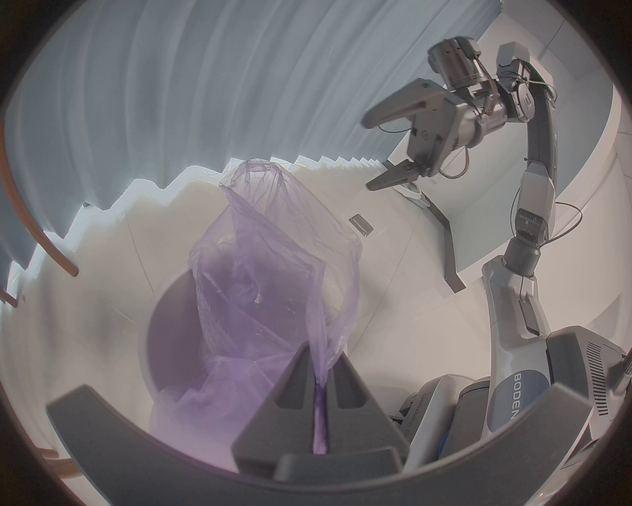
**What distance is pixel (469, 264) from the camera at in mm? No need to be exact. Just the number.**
838

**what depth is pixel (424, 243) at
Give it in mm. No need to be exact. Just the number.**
1070

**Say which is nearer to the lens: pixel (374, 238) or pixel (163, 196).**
pixel (163, 196)

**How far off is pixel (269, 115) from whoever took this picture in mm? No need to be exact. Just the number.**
517

